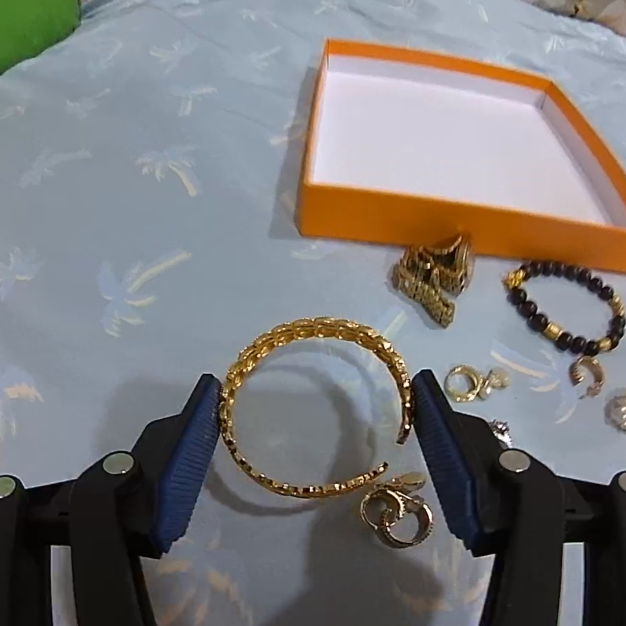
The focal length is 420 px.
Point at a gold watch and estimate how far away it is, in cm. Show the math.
Location: (433, 269)
Edges: (398, 260), (465, 288)
Size in pixels = √((465 - 398)² + (288 - 260)²) = 73 px
Actual size ≈ 3.2 cm
Distance = focal length · actual size / size in pixels = 420 · 3.2 / 73 = 18.4 cm
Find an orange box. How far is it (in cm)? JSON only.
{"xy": [477, 229], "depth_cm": 18.9}
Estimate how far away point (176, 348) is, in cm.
15.7
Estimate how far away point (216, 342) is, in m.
0.161
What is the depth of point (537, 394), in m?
0.152
